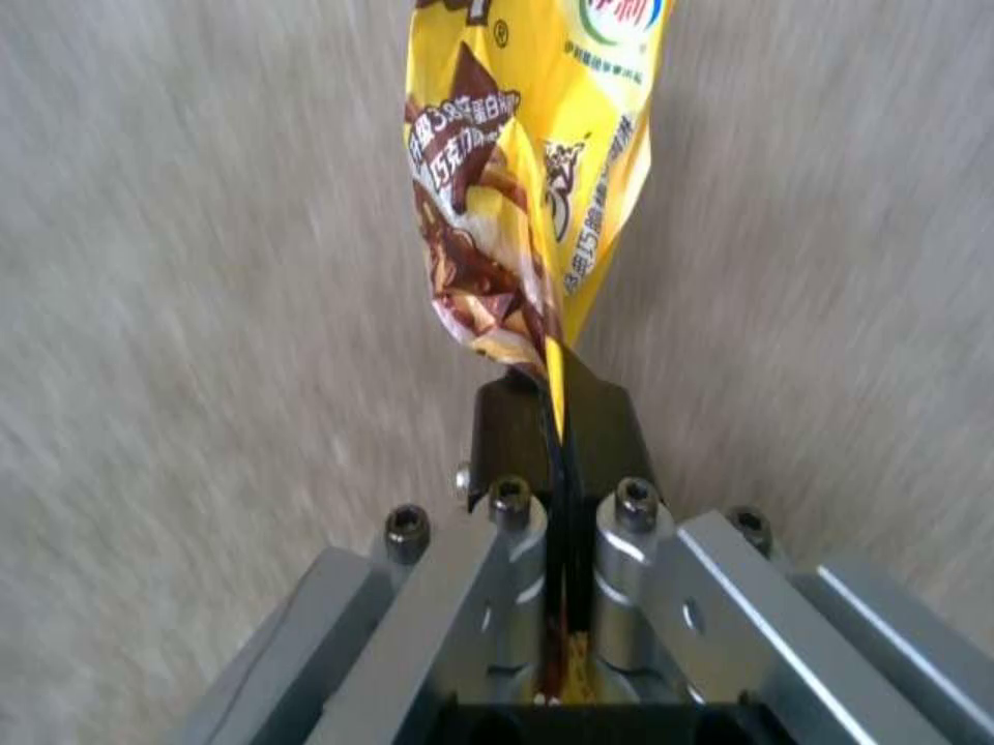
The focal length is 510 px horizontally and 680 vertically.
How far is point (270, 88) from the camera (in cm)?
17.4
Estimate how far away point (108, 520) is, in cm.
14.8
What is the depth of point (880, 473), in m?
0.135
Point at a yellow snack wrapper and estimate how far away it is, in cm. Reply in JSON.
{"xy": [526, 115], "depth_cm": 12.6}
